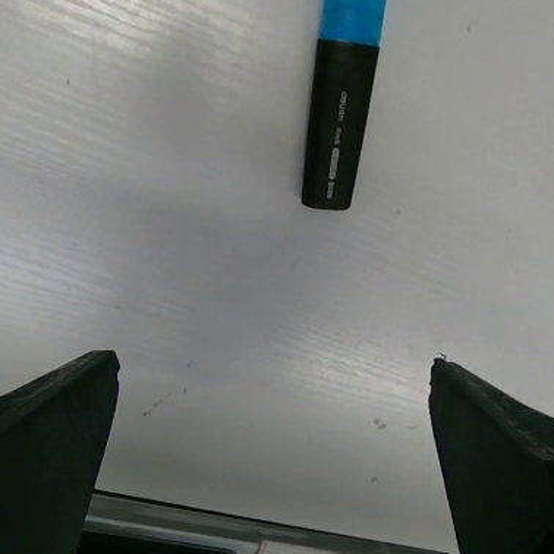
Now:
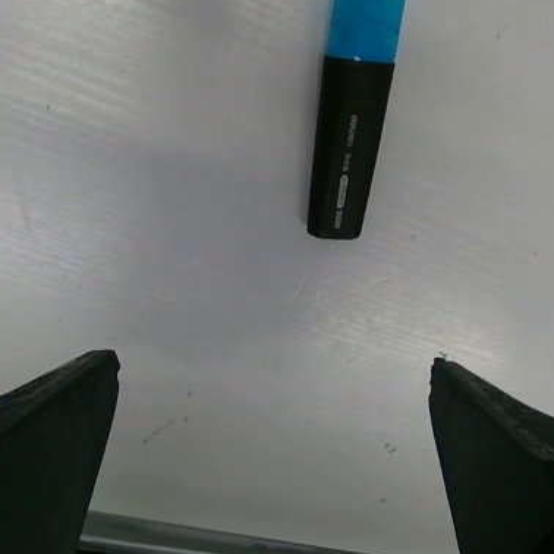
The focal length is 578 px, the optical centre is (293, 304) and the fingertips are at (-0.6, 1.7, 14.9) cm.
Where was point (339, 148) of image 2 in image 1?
[330, 121]
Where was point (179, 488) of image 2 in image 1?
[176, 465]
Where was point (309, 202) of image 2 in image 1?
[304, 176]
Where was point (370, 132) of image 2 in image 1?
[358, 109]
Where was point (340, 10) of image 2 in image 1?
out of view
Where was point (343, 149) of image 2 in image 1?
[334, 123]
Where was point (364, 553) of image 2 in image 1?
[356, 536]
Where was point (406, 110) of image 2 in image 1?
[390, 99]
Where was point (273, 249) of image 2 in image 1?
[270, 222]
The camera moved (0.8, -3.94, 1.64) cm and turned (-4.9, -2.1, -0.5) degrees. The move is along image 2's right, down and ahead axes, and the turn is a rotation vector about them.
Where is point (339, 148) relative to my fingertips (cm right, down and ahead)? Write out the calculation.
Match in image 1: (330, 121)
Lens distortion: small
With the camera's turn undone = (330, 121) rotated by (4.9, 2.1, 0.5) degrees = (355, 65)
Parallax in y = 65 - 148 = -83 px
Pixels from centre = 65 - 304 = -239 px
Depth = (focal length * move down - pixels from centre * move ahead) / parallax = (578 * (-3.94) - (-239) * 1.64) / (-83) = (-2277.32 - (-391.96)) / (-83) = -1885.36 / (-83) = 22.7 cm
Right of the camera = (x - centre x) * depth / focal length = (339 - 293) * 22.7 / 578 = 1.8 cm
Down from the camera = (y - centre y) * depth / focal length = (148 - 304) * 22.7 / 578 = -6.1 cm
From the fingertips = (right, down, depth) - fingertips = (1.8, -6.1, 22.7) - (-0.6, 1.7, 14.9) = (2.4, -7.8, 7.8) cm
Is that point where the fingertips would close? no
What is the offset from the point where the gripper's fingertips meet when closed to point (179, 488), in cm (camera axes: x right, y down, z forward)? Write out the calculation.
Match in image 1: (176, 465)
Lens distortion: small
With the camera's turn undone = (176, 465) rotated by (4.9, 2.1, 0.5) degrees = (199, 411)
Parallax in y = 411 - 488 = -77 px
Pixels from centre = 411 - 304 = 107 px
Depth = (focal length * move down - pixels from centre * move ahead) / parallax = (578 * (-3.94) - 107 * 1.64) / (-77) = (-2277.32 - 175.48) / (-77) = -2452.8 / (-77) = 31.9 cm
Right of the camera = (x - centre x) * depth / focal length = (179 - 293) * 31.9 / 578 = -6.3 cm
Down from the camera = (y - centre y) * depth / focal length = (488 - 304) * 31.9 / 578 = 10.2 cm
From the fingertips = (right, down, depth) - fingertips = (-6.3, 10.2, 31.9) - (-0.6, 1.7, 14.9) = (-5.7, 8.5, 17.0) cm
Is that point where the fingertips would close? no
